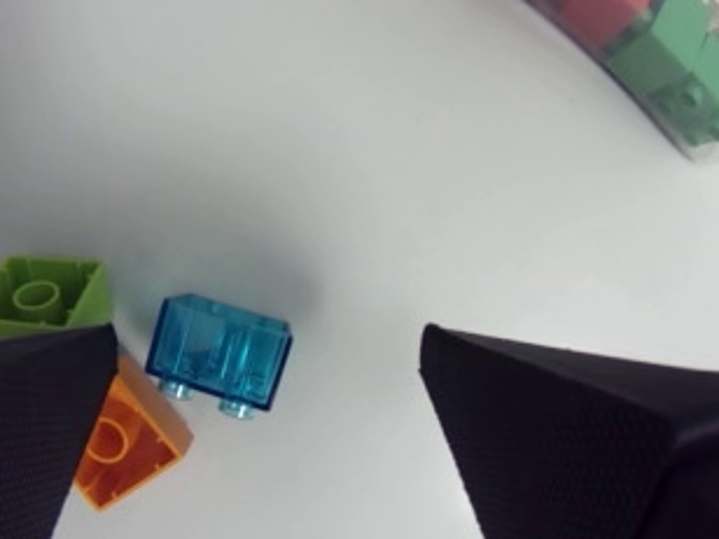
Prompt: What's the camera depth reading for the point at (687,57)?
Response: Estimated at 12.9 cm.

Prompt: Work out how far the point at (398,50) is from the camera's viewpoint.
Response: Somewhere near 15.6 cm.

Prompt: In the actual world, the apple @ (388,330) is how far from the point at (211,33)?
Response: I don't see the apple anywhere in the frame.

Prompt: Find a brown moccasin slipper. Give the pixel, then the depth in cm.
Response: This photo doesn't show any brown moccasin slipper.

